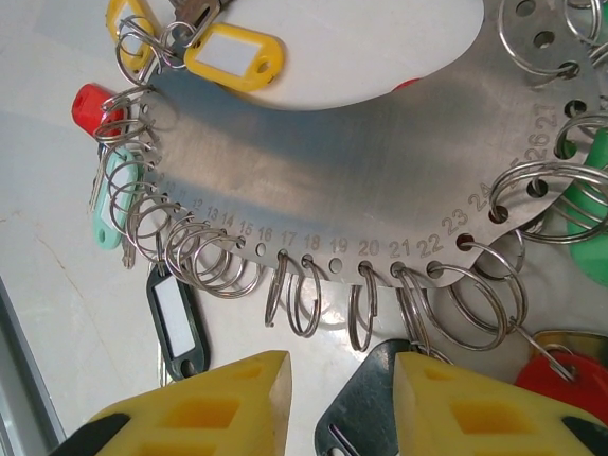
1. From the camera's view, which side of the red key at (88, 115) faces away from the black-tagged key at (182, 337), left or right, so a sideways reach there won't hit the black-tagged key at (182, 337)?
left
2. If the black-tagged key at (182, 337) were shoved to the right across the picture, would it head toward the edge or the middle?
the middle
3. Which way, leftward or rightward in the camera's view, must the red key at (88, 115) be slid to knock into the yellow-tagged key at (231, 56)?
rightward
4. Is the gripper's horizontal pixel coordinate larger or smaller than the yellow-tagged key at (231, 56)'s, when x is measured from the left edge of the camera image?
larger
